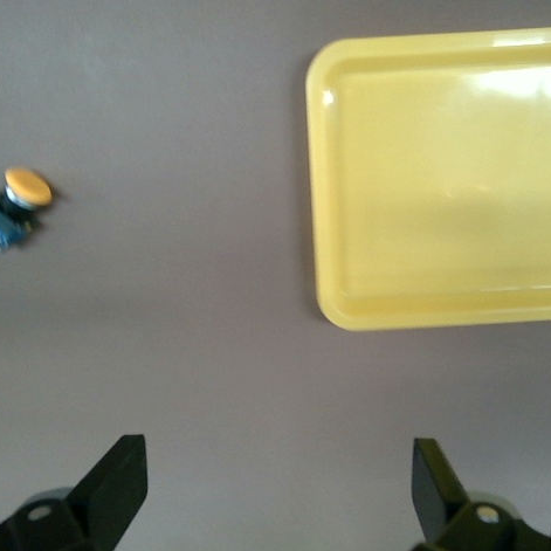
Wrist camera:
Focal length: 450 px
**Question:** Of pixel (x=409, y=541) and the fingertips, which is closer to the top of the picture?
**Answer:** the fingertips

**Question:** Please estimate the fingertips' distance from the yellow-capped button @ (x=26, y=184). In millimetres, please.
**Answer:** 389 millimetres

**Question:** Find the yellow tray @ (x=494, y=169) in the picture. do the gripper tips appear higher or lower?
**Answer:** lower

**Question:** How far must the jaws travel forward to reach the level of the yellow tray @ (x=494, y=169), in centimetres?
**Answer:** 28.6 centimetres

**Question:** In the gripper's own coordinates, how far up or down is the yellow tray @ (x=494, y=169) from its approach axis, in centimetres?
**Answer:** up: 13.7 centimetres

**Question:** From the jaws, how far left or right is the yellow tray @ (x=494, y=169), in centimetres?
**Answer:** right: 18.7 centimetres

